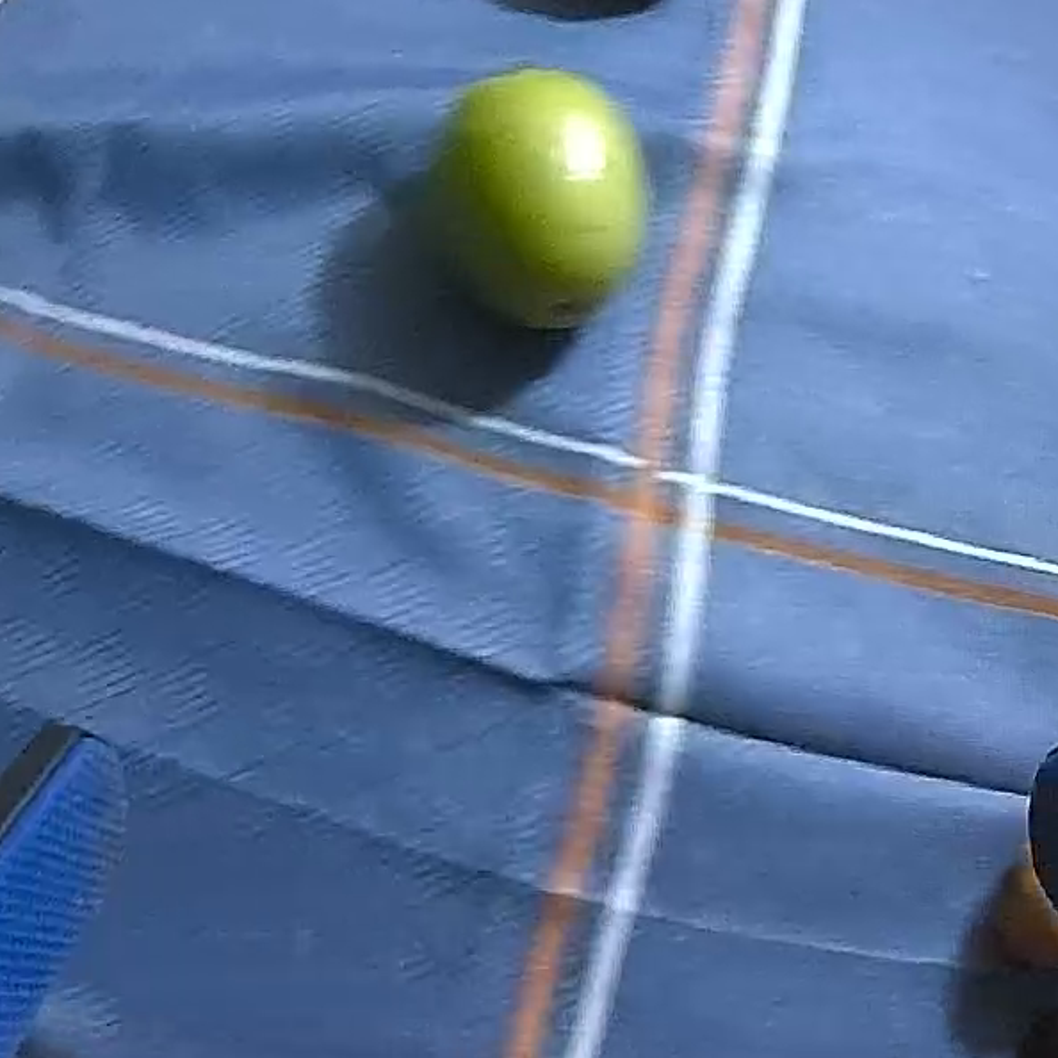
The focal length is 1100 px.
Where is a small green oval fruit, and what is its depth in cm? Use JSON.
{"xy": [533, 177], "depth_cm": 18.7}
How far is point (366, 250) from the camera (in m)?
0.216
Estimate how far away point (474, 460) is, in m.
0.198
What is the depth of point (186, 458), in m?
0.196
